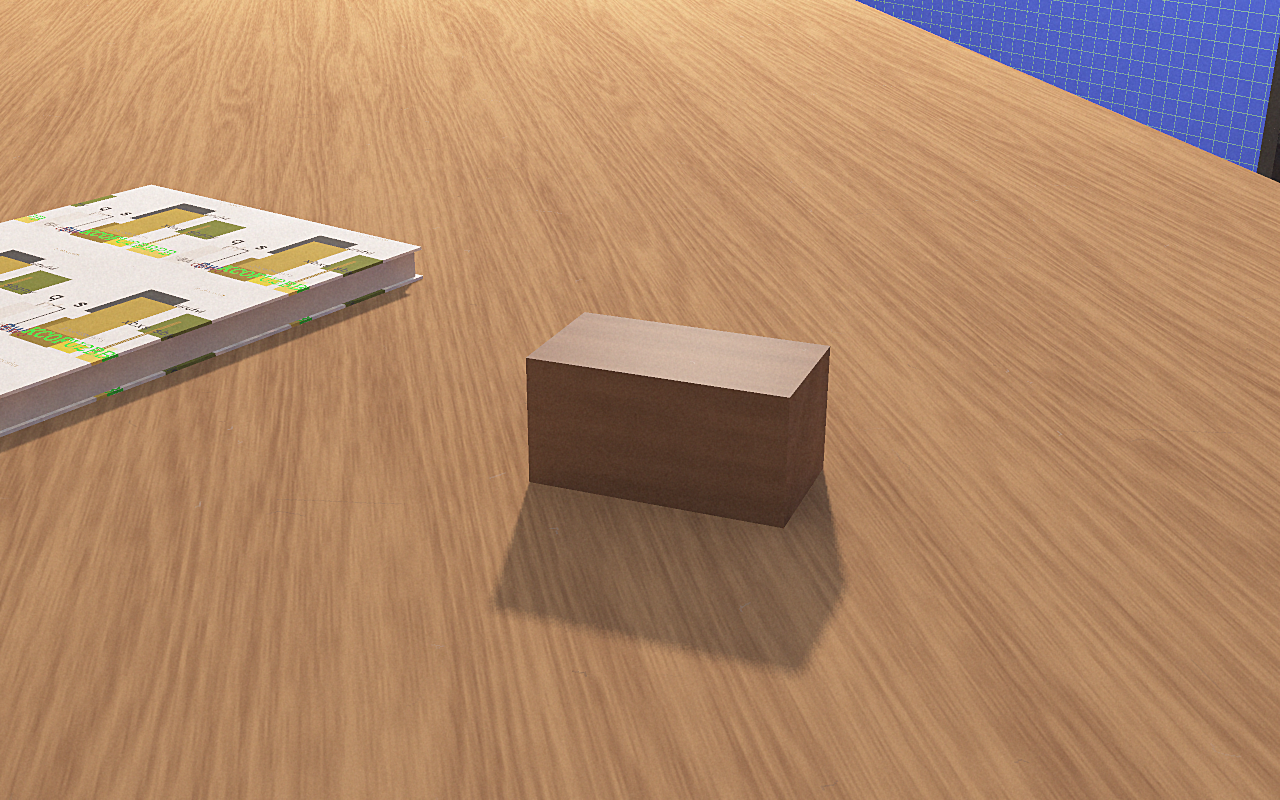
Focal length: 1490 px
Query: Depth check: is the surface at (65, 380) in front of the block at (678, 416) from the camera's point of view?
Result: No
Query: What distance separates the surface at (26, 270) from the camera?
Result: Approx. 0.481 meters
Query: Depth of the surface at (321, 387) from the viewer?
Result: Approx. 0.420 meters
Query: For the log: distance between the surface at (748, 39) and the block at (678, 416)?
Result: Approx. 0.671 meters
